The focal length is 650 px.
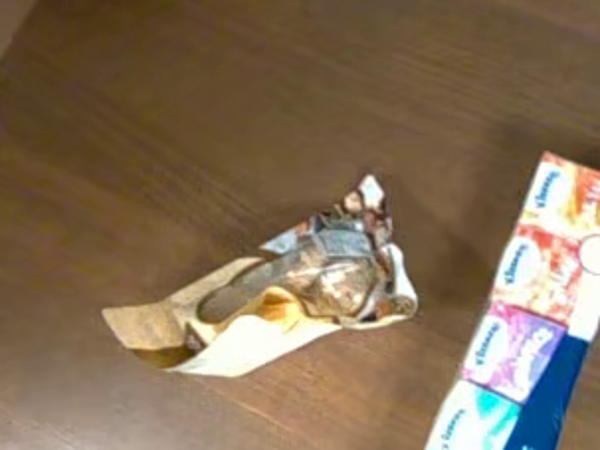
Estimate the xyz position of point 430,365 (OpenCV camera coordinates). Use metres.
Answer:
(0.093, 0.100, 0.444)

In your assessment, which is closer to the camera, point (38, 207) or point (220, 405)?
point (220, 405)

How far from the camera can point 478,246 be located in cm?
46.2

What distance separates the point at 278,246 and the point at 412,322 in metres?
0.12

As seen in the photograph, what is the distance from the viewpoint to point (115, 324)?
1.506ft

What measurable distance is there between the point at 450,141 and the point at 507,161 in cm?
4.7

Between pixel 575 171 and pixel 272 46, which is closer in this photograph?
pixel 575 171

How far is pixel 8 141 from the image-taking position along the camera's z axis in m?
0.59

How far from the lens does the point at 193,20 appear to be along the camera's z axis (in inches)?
23.23

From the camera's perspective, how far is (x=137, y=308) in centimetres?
48.3

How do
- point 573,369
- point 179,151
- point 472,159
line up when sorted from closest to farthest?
point 573,369
point 472,159
point 179,151

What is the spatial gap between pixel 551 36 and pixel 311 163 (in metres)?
0.22

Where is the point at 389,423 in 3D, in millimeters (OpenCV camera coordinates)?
(62, 139, 438)

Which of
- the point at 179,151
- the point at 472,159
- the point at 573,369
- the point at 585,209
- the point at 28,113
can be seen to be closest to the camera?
the point at 573,369

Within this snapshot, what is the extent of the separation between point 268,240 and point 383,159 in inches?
4.29

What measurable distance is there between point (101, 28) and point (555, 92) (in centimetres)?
39.7

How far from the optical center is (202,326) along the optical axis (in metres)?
0.45

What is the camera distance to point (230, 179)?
0.53 metres

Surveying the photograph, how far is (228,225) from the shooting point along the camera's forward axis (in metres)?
0.52

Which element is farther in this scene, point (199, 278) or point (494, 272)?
point (199, 278)

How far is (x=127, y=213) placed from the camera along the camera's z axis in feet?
1.79

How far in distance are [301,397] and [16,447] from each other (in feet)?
0.72

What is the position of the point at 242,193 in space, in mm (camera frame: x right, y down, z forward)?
(-43, -24, 524)
